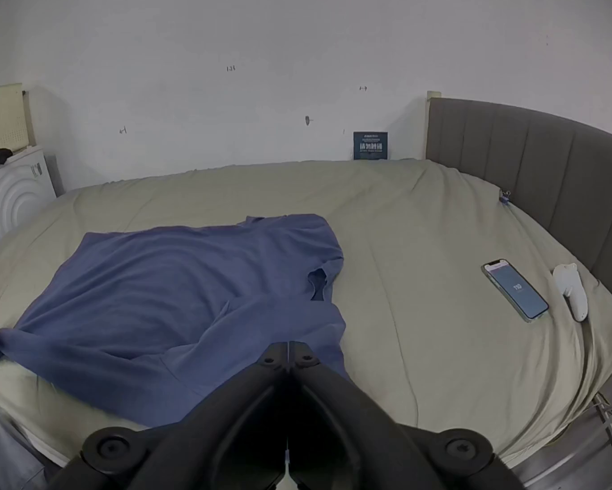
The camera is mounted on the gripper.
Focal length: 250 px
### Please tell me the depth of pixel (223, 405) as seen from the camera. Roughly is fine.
Approximately 0.06 m.

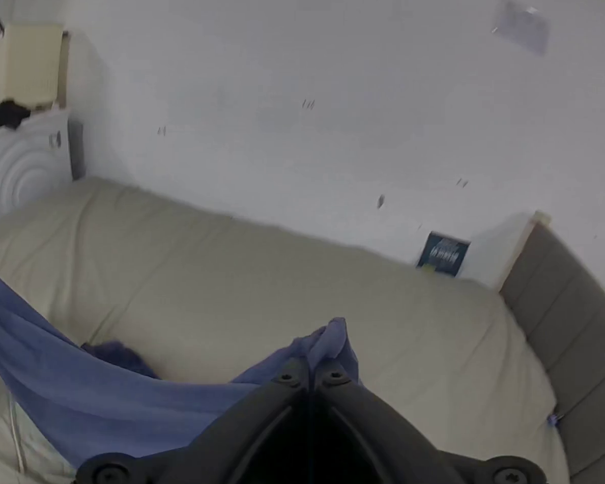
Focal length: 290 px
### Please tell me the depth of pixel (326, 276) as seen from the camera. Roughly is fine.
Approximately 0.88 m.

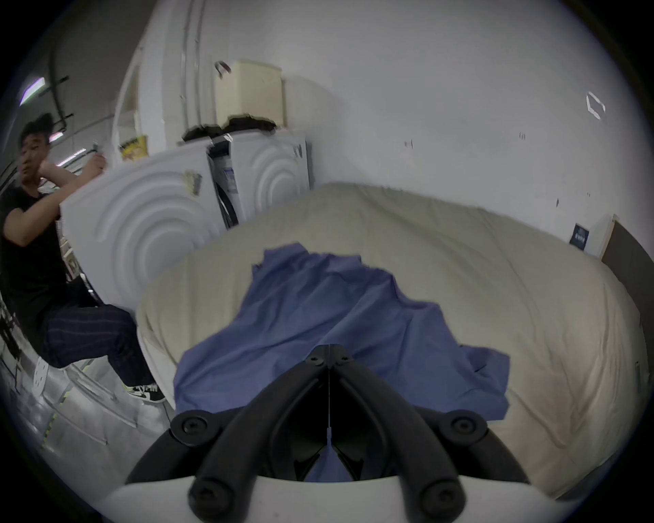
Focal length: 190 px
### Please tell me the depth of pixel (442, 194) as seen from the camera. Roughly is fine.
Approximately 0.78 m.

